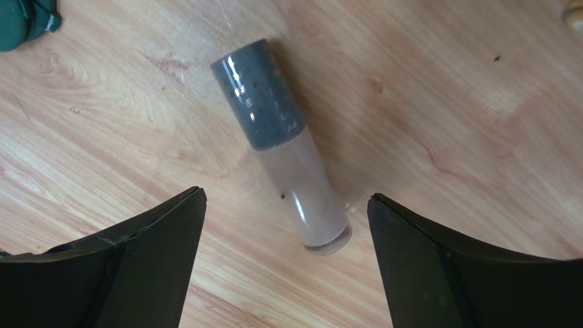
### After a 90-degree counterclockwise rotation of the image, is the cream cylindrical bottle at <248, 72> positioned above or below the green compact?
above

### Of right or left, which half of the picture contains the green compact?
left

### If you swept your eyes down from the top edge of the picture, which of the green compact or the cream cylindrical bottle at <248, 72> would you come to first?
the green compact

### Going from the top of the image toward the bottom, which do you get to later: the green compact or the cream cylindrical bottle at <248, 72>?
the cream cylindrical bottle

